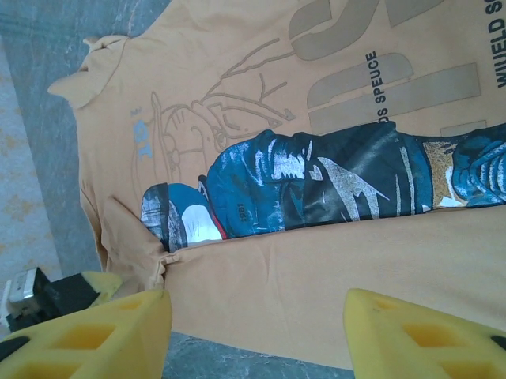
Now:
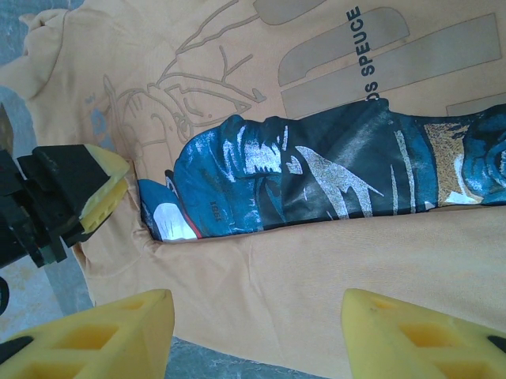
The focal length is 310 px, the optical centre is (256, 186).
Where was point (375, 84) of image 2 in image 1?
[385, 109]
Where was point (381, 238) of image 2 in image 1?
[386, 236]
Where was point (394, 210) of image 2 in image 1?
[398, 212]
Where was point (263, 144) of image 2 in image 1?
[290, 155]
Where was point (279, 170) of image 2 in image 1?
[302, 177]
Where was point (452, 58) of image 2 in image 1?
[445, 93]
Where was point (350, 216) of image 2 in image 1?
[361, 218]
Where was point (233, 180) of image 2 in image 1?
[262, 184]
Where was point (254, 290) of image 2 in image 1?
[270, 285]
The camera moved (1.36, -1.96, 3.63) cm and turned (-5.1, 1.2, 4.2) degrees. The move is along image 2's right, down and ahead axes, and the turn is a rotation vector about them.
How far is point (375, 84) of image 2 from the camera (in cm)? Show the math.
Match in image 1: (385, 109)
Lens distortion: small
Corrected for the turn = (385, 109) rotated by (5.1, -1.2, -4.2) degrees = (374, 70)
Disparity in y = 70 - 84 = -14 px
Pixels from centre = 70 - 186 = -116 px
Depth = (focal length * move down - pixels from centre * move ahead) / disparity = (310 * (-1.96) - (-116) * 3.63) / (-14) = (-607.6 - (-421.08)) / (-14) = -186.52 / (-14) = 13.3 cm
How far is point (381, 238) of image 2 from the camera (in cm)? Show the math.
Match in image 1: (386, 236)
Lens distortion: small
Corrected for the turn = (386, 236) rotated by (5.1, -1.2, -4.2) degrees = (380, 199)
Disparity in y = 199 - 238 = -39 px
Pixels from centre = 199 - 186 = 13 px
Depth = (focal length * move down - pixels from centre * move ahead) / disparity = (310 * (-1.96) - 13 * 3.63) / (-39) = (-607.6 - 47.19) / (-39) = -654.79 / (-39) = 16.8 cm
